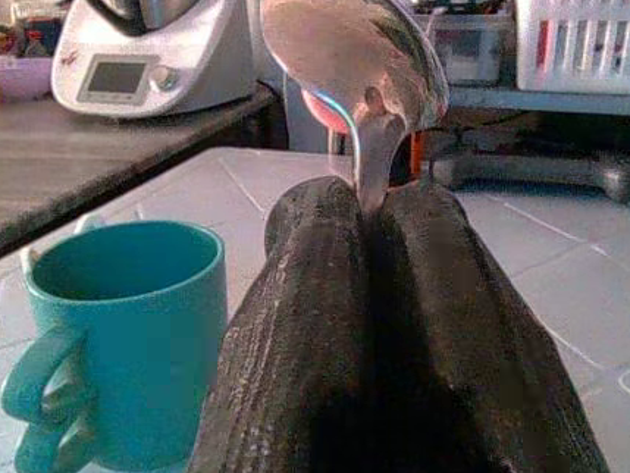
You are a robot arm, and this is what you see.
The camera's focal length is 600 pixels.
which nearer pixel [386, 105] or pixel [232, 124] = pixel [386, 105]
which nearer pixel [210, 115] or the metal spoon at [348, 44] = metal spoon at [348, 44]
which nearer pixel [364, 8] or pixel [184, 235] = pixel [364, 8]
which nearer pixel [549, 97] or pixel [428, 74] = pixel [428, 74]
